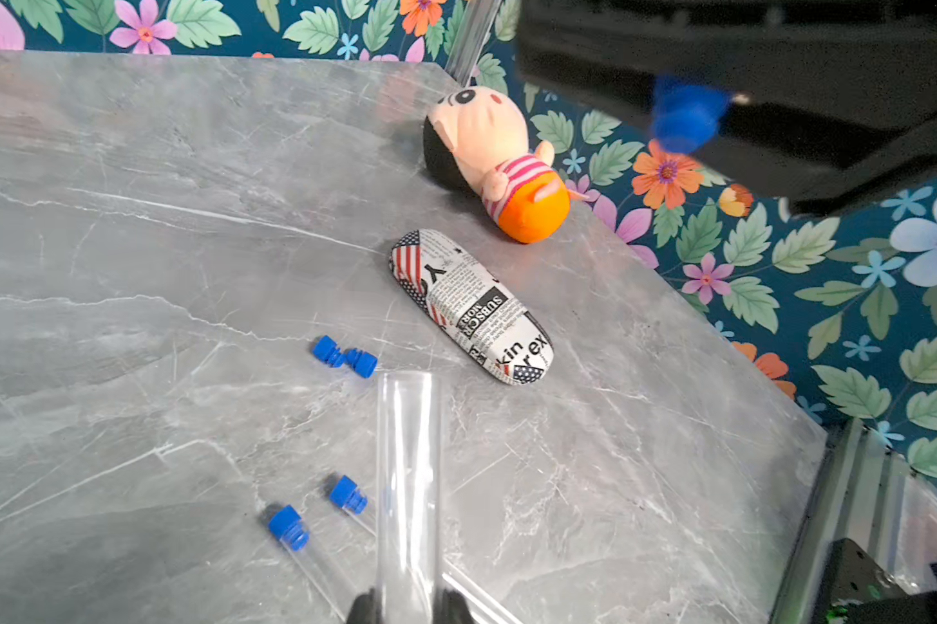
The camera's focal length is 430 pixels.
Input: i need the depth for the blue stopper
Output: around 9.2 cm
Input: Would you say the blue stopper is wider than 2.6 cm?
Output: no
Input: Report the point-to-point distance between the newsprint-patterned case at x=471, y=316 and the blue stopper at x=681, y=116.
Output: around 24.6 cm
